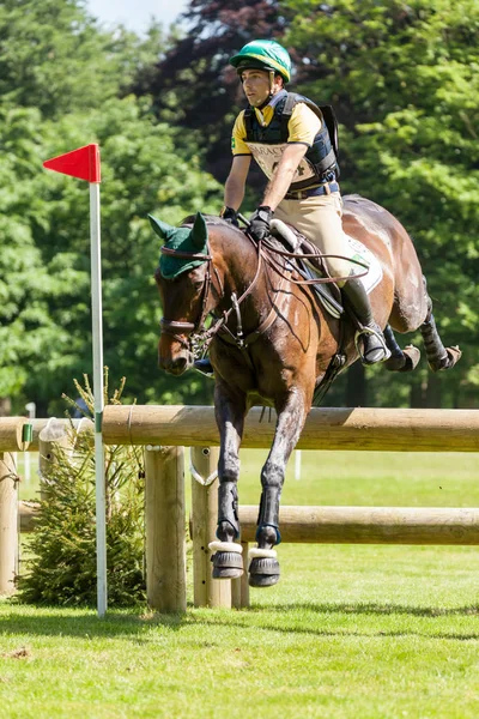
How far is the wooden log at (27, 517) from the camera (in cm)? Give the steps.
Endpoints: (29, 501), (28, 533)
Actual size ≈ 25.4 cm
Apparent size = sqrt((29 - 28)^2 + (533 - 501)^2) = 32 px
Focal length ≈ 2520 px
Depth = focal length * actual size / apparent size = 2520 * 25.4 / 32 = 2000.2 cm
